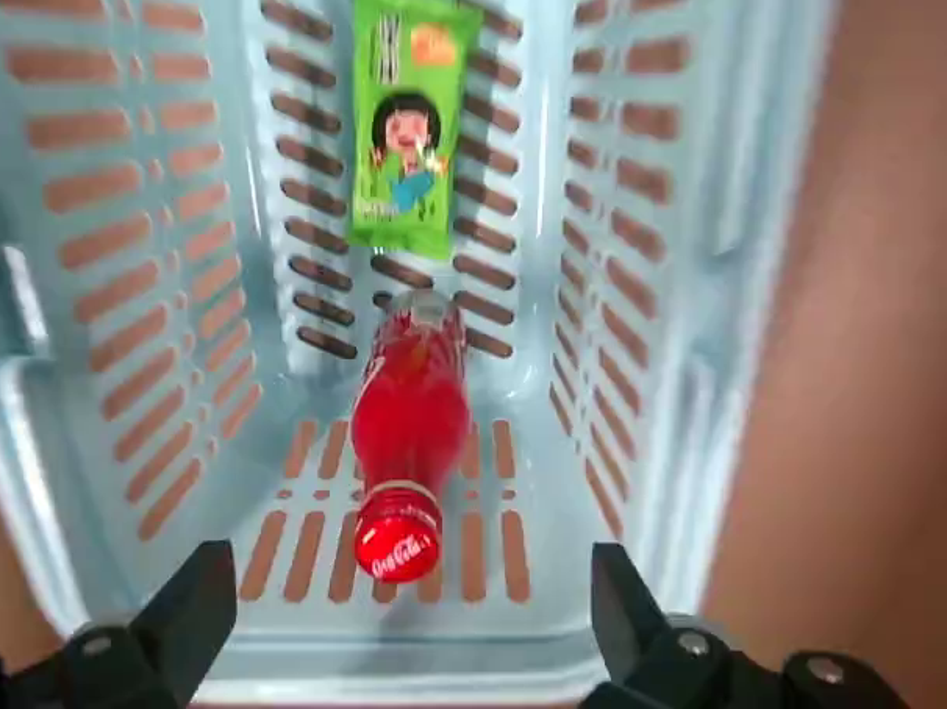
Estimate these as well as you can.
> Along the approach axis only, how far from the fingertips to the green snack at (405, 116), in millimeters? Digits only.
145
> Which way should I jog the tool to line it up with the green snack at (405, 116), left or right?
left
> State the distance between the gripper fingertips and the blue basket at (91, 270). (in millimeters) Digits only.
150
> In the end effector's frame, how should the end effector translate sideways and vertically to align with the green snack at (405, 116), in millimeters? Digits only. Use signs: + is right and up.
-13, 142
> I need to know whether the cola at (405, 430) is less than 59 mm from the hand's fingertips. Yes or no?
No.
